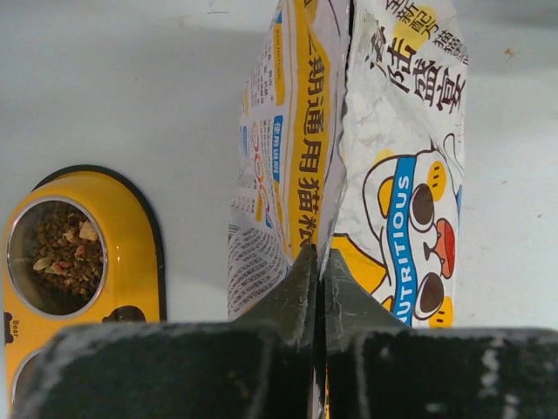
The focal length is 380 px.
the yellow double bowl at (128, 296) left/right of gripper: left
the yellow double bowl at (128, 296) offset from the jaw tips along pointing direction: 10.7 cm
